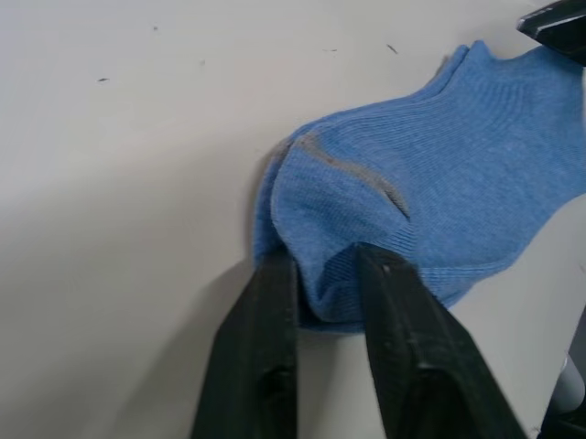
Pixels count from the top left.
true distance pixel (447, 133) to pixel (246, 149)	3 inches.
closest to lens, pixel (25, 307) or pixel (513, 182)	Pixel (25, 307).
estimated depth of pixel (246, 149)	4 inches.
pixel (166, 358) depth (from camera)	3 inches.
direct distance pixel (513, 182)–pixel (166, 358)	6 inches.
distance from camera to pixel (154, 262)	3 inches.
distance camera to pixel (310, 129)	4 inches.
